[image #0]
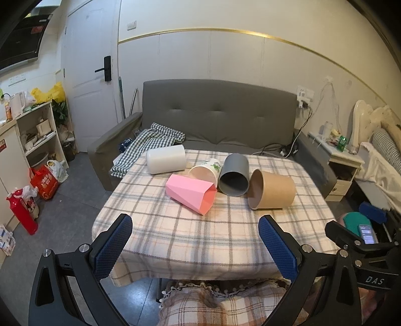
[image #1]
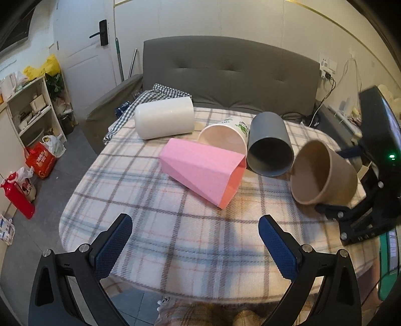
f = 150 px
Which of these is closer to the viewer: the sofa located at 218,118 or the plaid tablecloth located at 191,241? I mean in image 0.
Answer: plaid tablecloth
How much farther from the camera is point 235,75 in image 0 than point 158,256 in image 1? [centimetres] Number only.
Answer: 78.8
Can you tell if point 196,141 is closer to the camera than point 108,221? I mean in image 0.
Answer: No
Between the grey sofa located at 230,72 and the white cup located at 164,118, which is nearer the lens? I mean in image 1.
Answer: white cup
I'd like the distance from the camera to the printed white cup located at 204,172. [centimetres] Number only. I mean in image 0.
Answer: 33.2
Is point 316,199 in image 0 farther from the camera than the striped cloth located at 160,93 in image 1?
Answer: No
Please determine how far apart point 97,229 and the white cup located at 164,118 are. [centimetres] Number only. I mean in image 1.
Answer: 19.3
